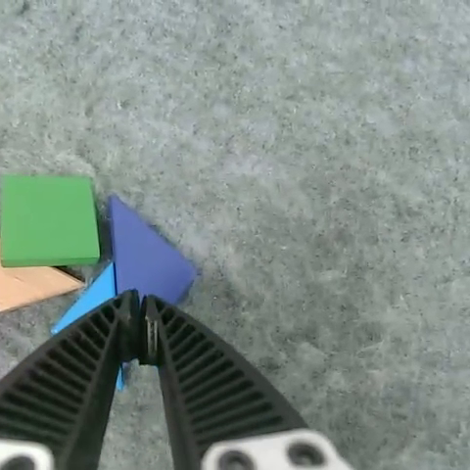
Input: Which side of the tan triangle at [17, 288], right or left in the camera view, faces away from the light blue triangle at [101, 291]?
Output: left
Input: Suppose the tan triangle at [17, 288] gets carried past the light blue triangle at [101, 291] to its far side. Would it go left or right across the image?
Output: right
